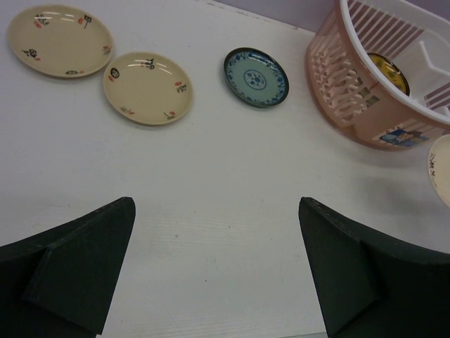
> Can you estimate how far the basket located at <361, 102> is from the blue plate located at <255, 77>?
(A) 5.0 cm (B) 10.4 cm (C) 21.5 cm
(C)
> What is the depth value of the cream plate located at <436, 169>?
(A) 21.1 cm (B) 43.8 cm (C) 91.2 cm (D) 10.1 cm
(B)
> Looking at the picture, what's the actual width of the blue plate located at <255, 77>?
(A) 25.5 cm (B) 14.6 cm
(B)
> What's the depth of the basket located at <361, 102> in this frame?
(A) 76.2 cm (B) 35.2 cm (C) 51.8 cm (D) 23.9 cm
(C)
